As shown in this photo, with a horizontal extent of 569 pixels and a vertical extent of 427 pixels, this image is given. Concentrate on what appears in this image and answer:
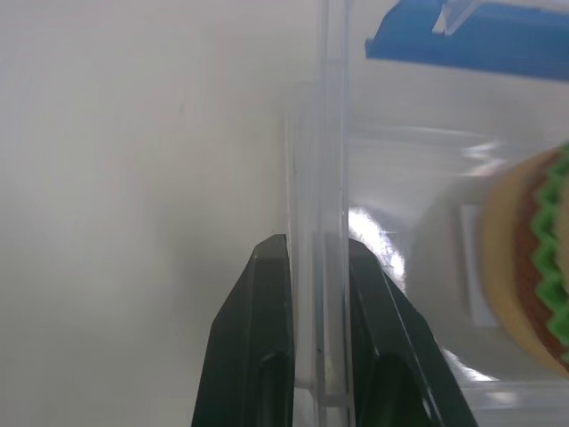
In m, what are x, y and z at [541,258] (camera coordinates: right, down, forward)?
(0.083, 0.014, 0.112)

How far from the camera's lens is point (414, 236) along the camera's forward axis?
0.446 ft

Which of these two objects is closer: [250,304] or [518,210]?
[250,304]

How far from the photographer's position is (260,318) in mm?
65

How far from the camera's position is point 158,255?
0.12 metres

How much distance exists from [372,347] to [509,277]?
0.09 meters

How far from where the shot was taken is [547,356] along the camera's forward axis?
0.373 feet

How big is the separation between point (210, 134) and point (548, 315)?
13.6cm

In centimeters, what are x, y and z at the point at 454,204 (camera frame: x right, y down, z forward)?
(6.8, -0.4, 13.8)

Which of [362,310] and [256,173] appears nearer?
[362,310]

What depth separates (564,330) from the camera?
0.10 m

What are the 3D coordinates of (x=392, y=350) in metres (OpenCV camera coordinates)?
(0.019, 0.024, 0.061)

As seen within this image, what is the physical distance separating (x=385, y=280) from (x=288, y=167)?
0.254 feet

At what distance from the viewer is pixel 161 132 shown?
14.2 centimetres

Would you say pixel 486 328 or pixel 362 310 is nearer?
pixel 362 310

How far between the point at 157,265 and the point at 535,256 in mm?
128

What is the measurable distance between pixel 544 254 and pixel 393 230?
0.160ft

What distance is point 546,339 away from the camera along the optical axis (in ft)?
0.37

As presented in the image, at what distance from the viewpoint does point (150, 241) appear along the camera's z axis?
12.7cm

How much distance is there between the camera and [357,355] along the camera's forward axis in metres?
0.07
